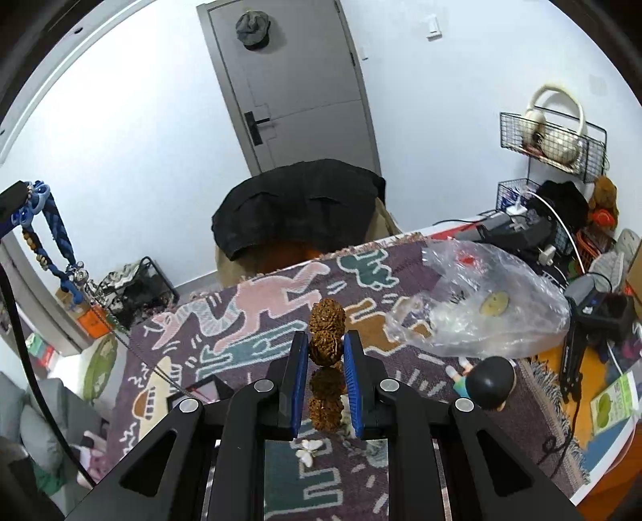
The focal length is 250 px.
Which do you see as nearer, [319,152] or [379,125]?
[379,125]

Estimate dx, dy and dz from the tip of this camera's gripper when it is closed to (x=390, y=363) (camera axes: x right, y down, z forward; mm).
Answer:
(94, 92, 209)

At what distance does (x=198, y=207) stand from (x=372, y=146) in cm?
129.6

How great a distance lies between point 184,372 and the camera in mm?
404

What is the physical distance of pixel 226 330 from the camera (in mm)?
465

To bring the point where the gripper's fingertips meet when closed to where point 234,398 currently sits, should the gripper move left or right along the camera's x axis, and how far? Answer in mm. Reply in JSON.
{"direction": "left", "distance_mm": 31}

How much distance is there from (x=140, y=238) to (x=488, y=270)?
2069 mm

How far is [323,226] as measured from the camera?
2.057 feet

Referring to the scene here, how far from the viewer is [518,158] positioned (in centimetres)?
50.8

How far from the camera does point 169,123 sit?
3.679 ft

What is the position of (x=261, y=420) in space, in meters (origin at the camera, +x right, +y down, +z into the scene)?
(-0.020, 0.045, 0.066)

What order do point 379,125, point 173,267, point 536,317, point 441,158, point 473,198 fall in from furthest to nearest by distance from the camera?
point 173,267
point 379,125
point 441,158
point 473,198
point 536,317

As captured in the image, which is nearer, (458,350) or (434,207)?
(458,350)

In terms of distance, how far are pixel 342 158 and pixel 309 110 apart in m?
0.406

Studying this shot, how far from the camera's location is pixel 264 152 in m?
1.426

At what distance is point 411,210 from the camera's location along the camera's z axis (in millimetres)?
1442

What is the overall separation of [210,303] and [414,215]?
1.290 metres

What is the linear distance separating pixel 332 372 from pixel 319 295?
0.354 m

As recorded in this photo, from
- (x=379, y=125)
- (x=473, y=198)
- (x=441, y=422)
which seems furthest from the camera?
(x=379, y=125)

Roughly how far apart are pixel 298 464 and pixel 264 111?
5.430 ft

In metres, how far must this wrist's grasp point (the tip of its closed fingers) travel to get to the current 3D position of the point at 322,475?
0.238

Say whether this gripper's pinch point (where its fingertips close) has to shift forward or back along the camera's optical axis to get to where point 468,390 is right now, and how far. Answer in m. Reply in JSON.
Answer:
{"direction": "forward", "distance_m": 0.098}

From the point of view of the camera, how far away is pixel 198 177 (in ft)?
4.619

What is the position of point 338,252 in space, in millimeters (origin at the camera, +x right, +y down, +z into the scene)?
(30, -54, 569)

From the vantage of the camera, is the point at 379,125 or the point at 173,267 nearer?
the point at 379,125

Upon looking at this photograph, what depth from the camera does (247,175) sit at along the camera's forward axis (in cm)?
149.4

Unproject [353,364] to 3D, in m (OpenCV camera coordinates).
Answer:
(0.011, 0.035, 0.094)
